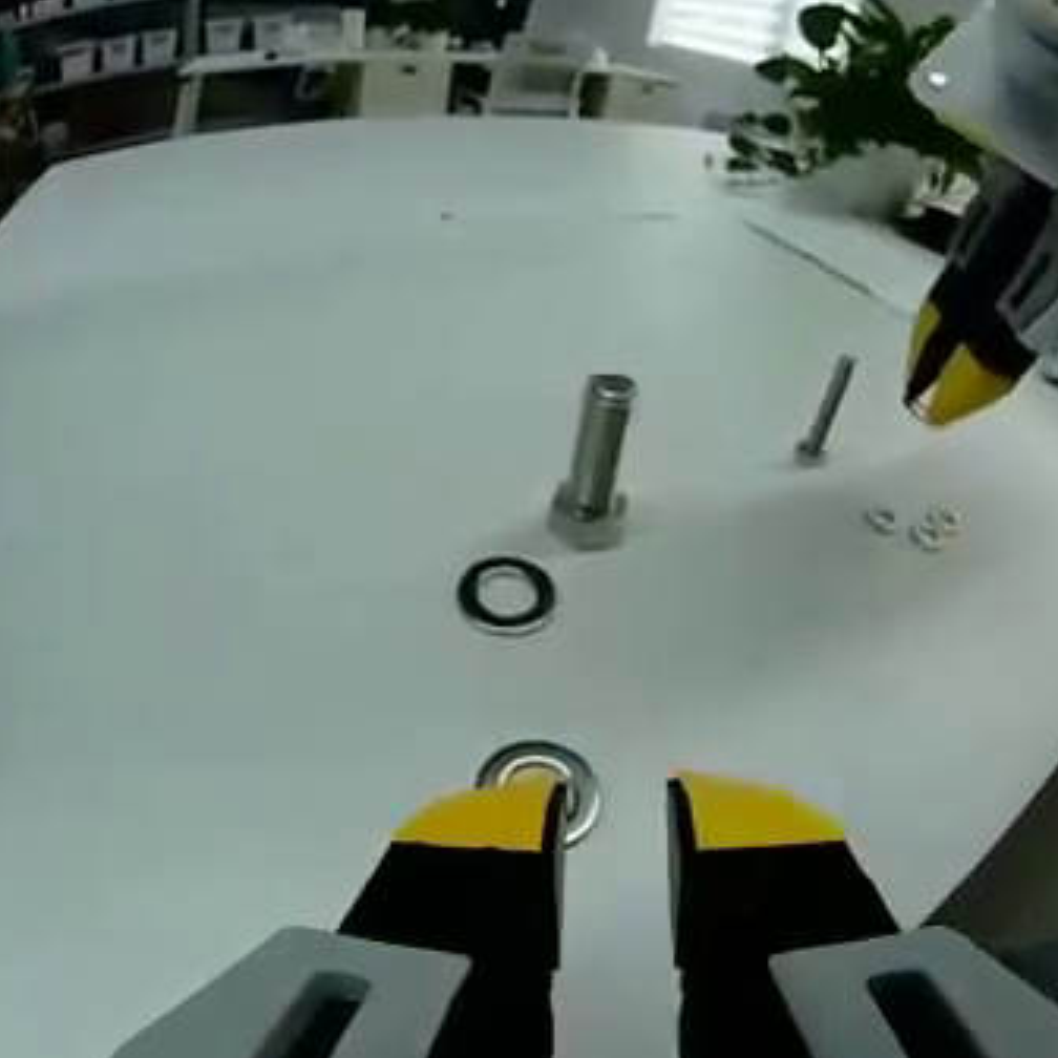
Which arrow key, right or left, moves a cursor on this image from the potted plant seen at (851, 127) toward the small steel washer seen at (508, 625)?
left
Does the potted plant miss out on being the less distant of it and the small steel washer seen at (508, 625) from the lens?
yes
If the potted plant and the small steel washer seen at (508, 625) were packed in a box in reverse order from how the photo shows them, which side would the potted plant be on, left or right?
left
Would `dist(the potted plant) > dist(the small steel washer seen at (508, 625))` evaluate to true, with dist measured from the camera?
yes
